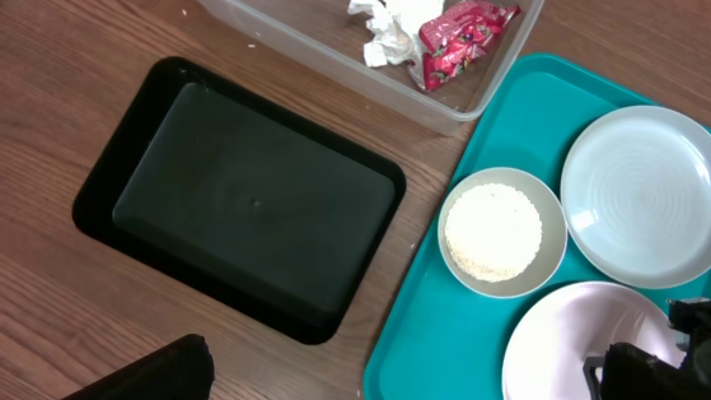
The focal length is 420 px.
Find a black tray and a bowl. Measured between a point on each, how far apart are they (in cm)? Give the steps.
Black tray: at (233, 194), depth ~ 41.9 cm
Bowl: at (515, 287), depth ~ 39.7 cm
Difference in the image plane ~ 29.5 cm
Depth difference = 41.9 - 39.7 = 2.2 cm
Straight-line distance = sqrt(difference in the image plane**2 + depth difference**2) = sqrt(29.5**2 + 2.2**2) = 29.6 cm
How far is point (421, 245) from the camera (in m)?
0.413
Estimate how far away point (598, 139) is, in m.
0.434
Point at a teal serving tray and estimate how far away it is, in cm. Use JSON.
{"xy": [434, 396], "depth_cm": 40.9}
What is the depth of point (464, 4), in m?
0.381
